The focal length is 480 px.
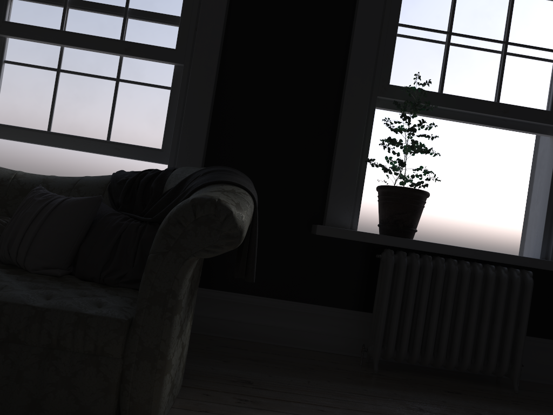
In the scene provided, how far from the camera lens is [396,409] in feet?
8.29

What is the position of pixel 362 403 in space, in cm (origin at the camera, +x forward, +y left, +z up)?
(255, -46, -99)

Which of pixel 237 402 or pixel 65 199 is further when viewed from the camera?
pixel 65 199

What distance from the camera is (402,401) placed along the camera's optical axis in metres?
2.68

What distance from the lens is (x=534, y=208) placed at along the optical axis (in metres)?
3.83

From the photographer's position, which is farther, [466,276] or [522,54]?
[522,54]

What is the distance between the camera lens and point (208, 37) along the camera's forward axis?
3.40 meters

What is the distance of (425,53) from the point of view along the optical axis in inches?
138

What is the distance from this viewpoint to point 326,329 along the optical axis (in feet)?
11.6

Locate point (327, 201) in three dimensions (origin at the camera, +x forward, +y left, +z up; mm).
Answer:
(3479, -371, 111)

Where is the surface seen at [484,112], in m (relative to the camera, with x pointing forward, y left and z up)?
(3.50, -1.52, 0.76)

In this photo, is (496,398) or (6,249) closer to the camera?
(6,249)

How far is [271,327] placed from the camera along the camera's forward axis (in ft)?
11.5

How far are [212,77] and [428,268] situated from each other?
1.99 metres

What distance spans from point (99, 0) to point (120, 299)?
241 centimetres

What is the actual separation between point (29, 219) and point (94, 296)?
72cm

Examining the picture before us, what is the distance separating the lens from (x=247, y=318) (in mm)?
3509

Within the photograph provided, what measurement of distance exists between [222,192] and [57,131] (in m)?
2.02

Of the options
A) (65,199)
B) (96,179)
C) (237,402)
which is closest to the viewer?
(237,402)

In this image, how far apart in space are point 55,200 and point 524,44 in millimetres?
3382

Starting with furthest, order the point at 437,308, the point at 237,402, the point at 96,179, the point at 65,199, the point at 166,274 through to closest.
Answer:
1. the point at 437,308
2. the point at 96,179
3. the point at 65,199
4. the point at 237,402
5. the point at 166,274

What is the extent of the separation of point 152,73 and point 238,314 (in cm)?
187

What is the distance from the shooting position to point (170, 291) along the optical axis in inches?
72.7
